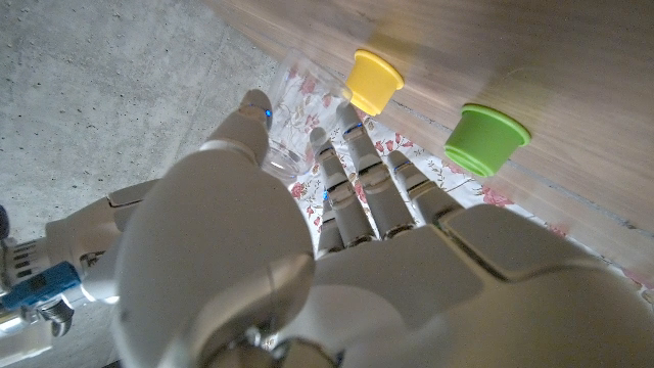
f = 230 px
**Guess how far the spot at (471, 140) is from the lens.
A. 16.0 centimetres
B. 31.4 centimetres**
A. 16.0 centimetres

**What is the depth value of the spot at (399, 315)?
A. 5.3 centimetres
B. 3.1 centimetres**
A. 5.3 centimetres

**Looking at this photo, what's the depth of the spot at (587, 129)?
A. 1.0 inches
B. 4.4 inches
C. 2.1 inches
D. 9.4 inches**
B. 4.4 inches

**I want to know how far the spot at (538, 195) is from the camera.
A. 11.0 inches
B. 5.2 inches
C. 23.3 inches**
A. 11.0 inches

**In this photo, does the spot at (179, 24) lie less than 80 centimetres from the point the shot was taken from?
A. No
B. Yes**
B. Yes

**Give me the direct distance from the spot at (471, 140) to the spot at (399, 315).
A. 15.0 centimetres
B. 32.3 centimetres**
A. 15.0 centimetres

